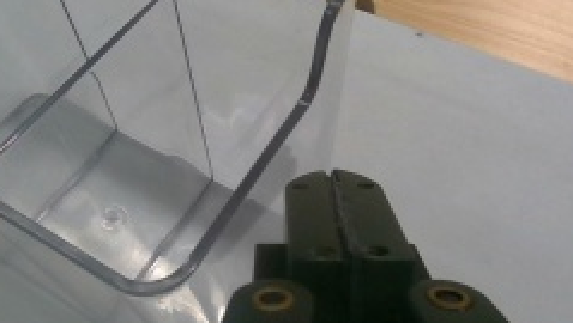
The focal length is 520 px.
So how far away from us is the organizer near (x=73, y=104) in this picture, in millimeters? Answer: 198 millimeters
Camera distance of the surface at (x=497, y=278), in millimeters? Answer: 160 millimeters
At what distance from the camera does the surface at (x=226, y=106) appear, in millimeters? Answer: 200 millimeters
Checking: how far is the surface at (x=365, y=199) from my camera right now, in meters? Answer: 0.097 meters
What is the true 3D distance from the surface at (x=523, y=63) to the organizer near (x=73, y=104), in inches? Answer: 7.6 inches
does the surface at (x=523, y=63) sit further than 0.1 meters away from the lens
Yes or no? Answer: yes
